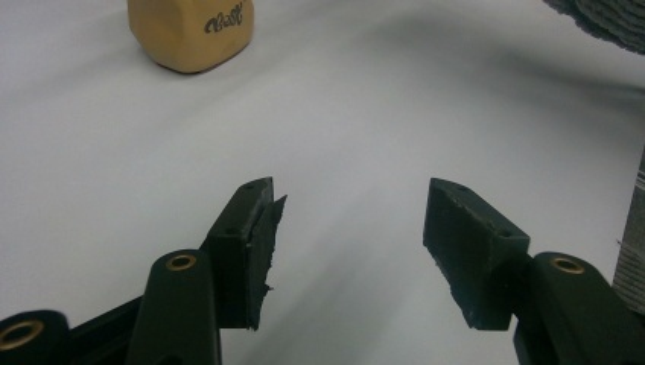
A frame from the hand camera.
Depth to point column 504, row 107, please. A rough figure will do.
In this image, the depth of point column 504, row 107 is roughly 0.26 meters.
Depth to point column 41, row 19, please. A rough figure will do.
In this image, the depth of point column 41, row 19 is roughly 0.24 meters.
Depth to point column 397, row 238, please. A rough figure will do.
In this image, the depth of point column 397, row 238 is roughly 0.18 meters.
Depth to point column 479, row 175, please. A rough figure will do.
In this image, the depth of point column 479, row 175 is roughly 0.21 meters.
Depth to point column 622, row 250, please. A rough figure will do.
In this image, the depth of point column 622, row 250 is roughly 0.20 meters.
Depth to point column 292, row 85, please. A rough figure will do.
In this image, the depth of point column 292, row 85 is roughly 0.24 meters.
